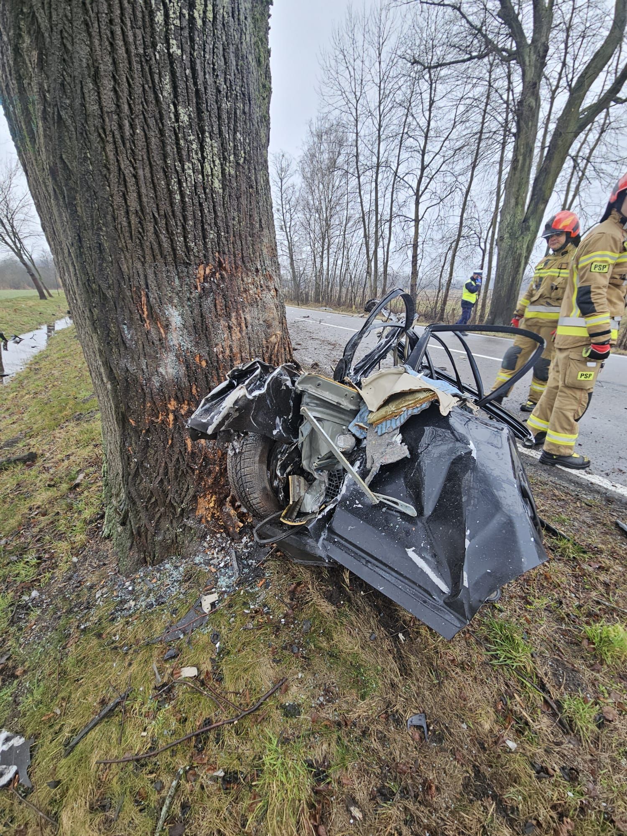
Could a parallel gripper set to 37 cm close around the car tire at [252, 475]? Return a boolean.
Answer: true
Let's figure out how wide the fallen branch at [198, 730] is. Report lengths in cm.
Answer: approximately 1.8 cm
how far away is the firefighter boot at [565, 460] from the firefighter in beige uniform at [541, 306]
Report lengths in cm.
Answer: approximately 143.8 cm
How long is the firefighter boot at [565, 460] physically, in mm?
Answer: approximately 338 mm
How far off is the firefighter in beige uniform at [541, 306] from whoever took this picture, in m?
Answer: approximately 3.357 m
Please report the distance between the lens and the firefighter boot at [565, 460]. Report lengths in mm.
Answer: approximately 2660 mm
